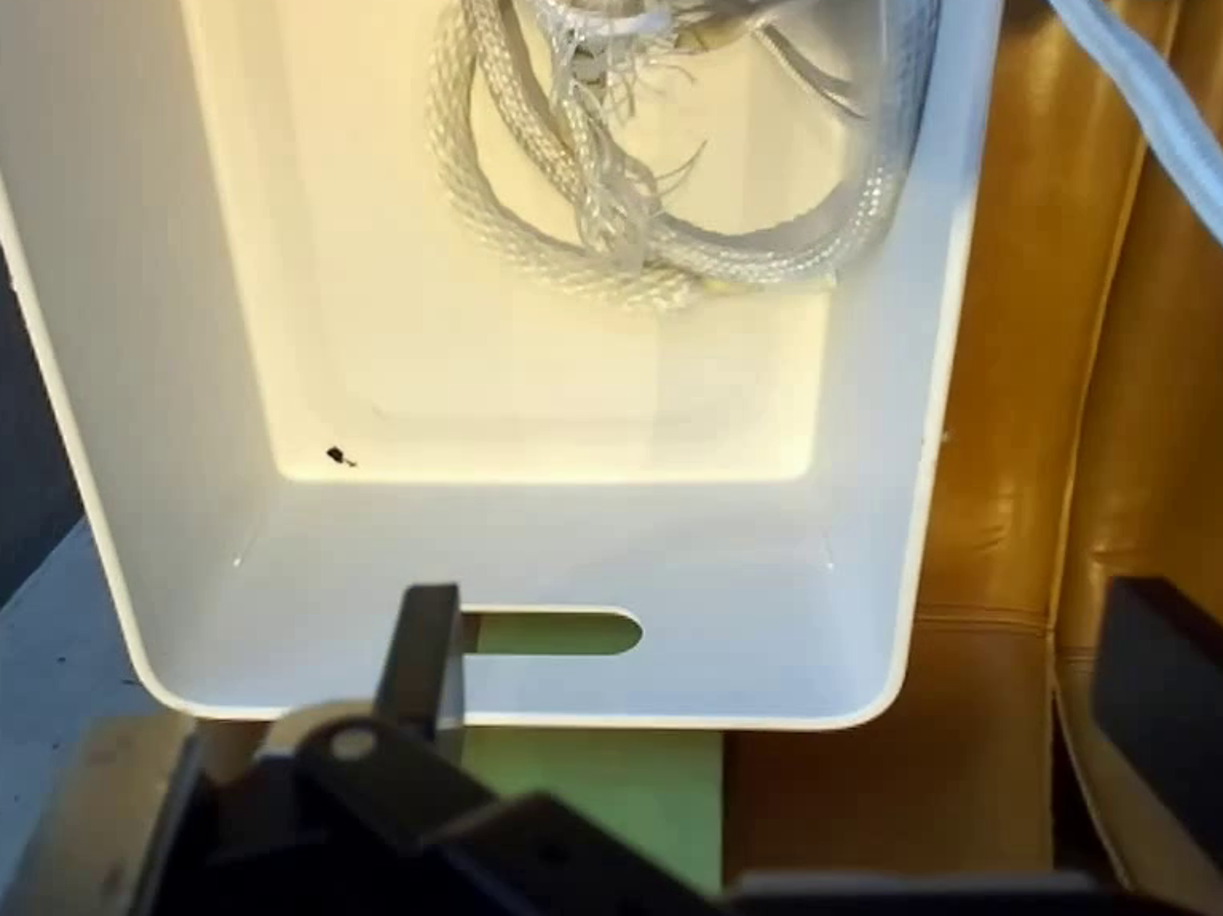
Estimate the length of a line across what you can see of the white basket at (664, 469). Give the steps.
Actual size: about 29.2 cm
Edges: (29, 326), (955, 326)
Apparent size = 955 - 29 = 926 px
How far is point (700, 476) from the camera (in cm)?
55.2
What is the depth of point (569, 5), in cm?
41.7
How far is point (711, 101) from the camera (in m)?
0.445
